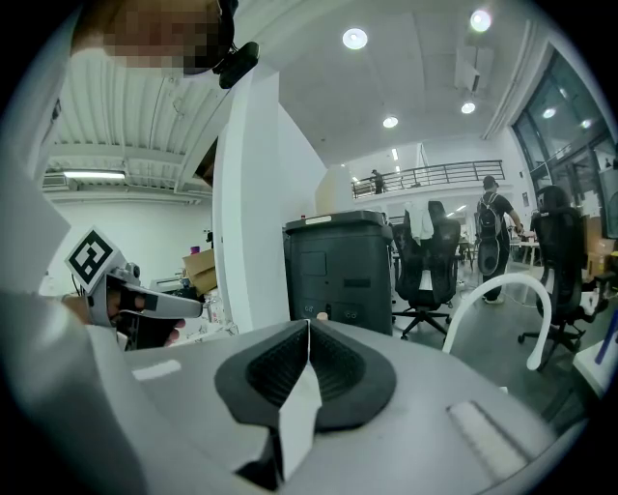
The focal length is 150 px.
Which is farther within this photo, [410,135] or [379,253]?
[410,135]

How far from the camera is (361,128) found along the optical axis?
413.1 centimetres

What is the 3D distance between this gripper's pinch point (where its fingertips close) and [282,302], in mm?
680

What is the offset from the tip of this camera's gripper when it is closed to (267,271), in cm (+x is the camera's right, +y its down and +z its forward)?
(-18.4, 6.0, 56.1)

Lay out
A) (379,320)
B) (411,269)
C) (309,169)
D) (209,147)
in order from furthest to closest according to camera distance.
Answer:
(309,169) > (209,147) > (411,269) > (379,320)

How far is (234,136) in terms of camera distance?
0.63 m

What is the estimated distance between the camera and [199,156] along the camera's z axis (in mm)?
1672

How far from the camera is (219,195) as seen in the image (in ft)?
4.35

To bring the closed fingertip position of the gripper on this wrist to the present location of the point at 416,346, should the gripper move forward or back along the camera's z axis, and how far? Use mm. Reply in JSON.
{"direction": "back", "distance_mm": 51}

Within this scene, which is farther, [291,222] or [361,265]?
[291,222]

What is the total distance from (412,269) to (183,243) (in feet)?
14.41

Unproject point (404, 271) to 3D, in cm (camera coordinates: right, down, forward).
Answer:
(82.8, 20.9, 112.5)

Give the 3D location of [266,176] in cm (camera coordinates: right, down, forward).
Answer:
(-21.4, -35.7, 68.0)

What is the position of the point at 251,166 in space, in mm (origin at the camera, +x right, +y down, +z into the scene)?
(-268, -378, 611)

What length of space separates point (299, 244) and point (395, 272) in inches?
42.21

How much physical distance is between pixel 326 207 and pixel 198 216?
137.33 inches

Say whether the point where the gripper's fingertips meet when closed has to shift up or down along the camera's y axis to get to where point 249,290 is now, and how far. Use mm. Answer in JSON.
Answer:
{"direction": "down", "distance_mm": 131}

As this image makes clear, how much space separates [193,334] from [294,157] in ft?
8.28

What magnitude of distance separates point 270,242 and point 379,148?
6581mm

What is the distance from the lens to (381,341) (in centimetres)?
6.8

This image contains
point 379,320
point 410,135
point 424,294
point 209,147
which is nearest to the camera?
point 379,320

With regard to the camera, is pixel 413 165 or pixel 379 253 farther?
pixel 413 165

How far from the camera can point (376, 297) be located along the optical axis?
0.61 metres

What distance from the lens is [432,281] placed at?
2.957 feet

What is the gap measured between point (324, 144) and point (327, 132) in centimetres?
58.6

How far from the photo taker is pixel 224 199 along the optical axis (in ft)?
2.17

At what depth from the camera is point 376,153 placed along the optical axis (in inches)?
203.99
